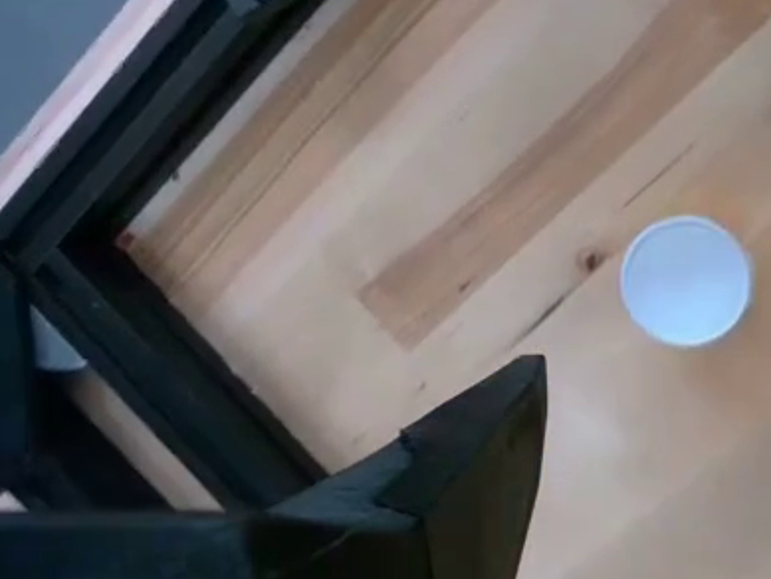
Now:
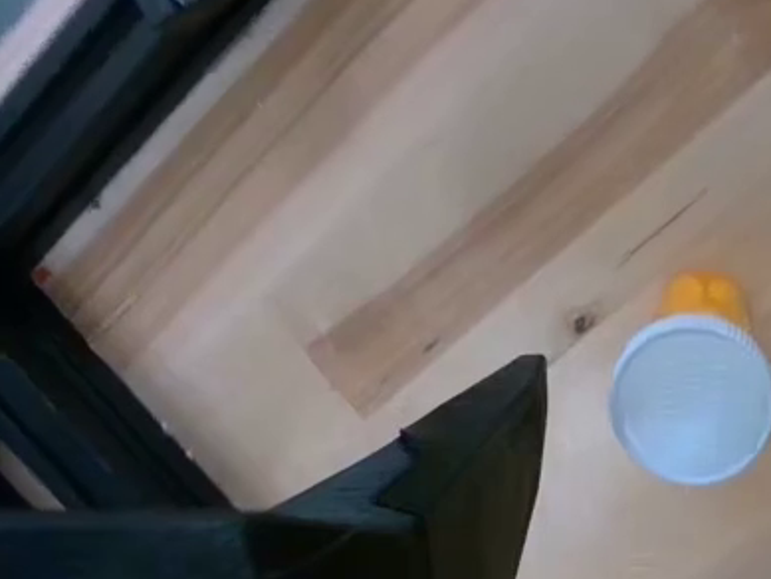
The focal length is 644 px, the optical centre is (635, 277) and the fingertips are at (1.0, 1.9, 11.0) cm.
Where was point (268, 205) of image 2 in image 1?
[324, 170]
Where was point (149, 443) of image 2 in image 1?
[224, 382]
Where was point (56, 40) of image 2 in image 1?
[157, 27]
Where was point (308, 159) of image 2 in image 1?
[358, 130]
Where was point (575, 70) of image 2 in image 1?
[582, 47]
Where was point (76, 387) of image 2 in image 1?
[161, 333]
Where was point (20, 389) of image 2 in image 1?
[119, 333]
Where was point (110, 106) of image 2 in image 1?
[196, 86]
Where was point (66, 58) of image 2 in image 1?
[166, 43]
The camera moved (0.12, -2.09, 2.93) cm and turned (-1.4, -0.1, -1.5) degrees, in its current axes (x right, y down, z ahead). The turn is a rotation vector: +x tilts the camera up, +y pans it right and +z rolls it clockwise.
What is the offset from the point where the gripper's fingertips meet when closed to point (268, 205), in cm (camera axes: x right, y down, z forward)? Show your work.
In image 1: (324, 170)
Lens distortion: small
Corrected for the turn = (324, 170) rotated by (1.4, 0.1, 1.5) degrees = (327, 146)
Shift in x = 327 − 268 = 59 px
Pixels from centre = 327 − 635 = -308 px
Depth = (focal length × move right − pixels from centre × move ahead) ÷ shift = (644 × 0.12 − (-308) × 2.93) ÷ 59 = (77.28 − (-902.44)) ÷ 59 = 979.72 ÷ 59 = 16.6 cm
Right of the camera = (x − centre x) × depth ÷ focal length = (268 − 635) × 16.6 ÷ 644 = -9.5 cm
Down from the camera = (y − centre y) × depth ÷ focal length = (205 − 277) × 16.6 ÷ 644 = -1.9 cm
Offset = (right, down, depth) − fingertips = (-9.5, -1.9, 16.6) − (1.0, 1.9, 11.0) = (-10.5, -3.8, 5.6) cm
Between the fingers? no
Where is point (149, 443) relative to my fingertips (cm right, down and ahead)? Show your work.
In image 1: (224, 382)
Lens distortion: small
Corrected for the turn = (224, 382) rotated by (1.4, 0.1, 1.5) degrees = (225, 355)
Shift in y = 355 − 443 = -88 px
Pixels from centre = 355 − 277 = 78 px
Depth = (focal length × move down − pixels from centre × move ahead) ÷ shift = (644 × (-2.09) − 78 × 2.93) ÷ (-88) = (-1345.96 − 228.54) ÷ (-88) = -1574.5 ÷ (-88) = 17.9 cm
Right of the camera ≈ -13.7 cm
Down from the camera ≈ 4.7 cm
Offset = (right, down, depth) − fingertips = (-13.7, 4.7, 17.9) − (1.0, 1.9, 11.0) = (-14.7, 2.8, 6.9) cm
Between the fingers? no
